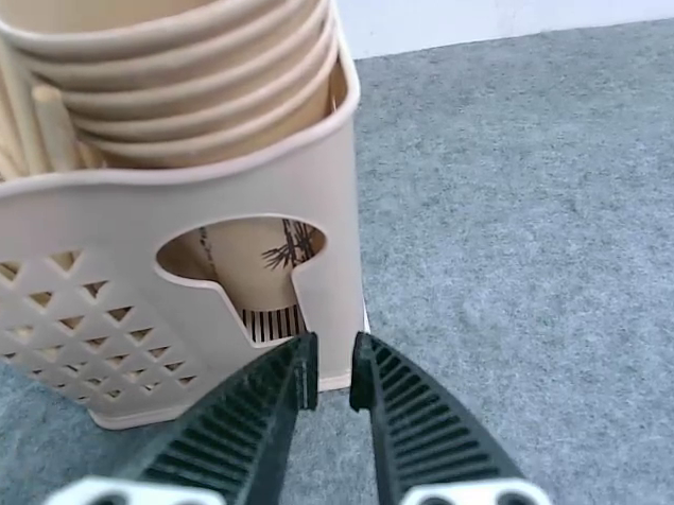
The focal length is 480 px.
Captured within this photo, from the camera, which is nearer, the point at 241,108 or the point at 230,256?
the point at 241,108

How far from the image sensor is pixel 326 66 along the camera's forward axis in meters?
0.107

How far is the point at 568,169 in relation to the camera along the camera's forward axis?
0.326 metres

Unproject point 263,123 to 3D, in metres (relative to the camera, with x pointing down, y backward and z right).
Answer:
(-0.028, -0.104, -0.016)

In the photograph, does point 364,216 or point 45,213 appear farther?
point 364,216

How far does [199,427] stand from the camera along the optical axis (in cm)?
9.1

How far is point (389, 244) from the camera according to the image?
0.296 metres

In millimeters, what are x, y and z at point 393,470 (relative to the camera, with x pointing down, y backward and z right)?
(38, -84, 10)

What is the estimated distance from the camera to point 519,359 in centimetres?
23.7

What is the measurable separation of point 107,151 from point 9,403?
0.688ft

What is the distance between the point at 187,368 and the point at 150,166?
0.363 feet

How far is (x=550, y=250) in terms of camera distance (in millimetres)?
280

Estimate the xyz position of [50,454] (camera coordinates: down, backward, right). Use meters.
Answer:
(0.095, -0.228, -0.135)

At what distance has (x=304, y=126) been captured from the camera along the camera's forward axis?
112 mm

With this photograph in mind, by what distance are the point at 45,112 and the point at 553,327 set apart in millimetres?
236

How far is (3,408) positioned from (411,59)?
1.323 feet

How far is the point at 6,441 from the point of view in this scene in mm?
234

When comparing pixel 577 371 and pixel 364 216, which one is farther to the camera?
pixel 364 216

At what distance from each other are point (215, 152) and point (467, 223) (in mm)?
224

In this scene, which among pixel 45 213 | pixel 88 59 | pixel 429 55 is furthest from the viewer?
pixel 429 55

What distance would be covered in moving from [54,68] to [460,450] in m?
0.103

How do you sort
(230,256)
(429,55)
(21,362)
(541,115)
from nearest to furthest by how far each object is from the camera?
(230,256) → (21,362) → (541,115) → (429,55)

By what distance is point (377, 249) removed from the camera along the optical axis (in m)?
0.294
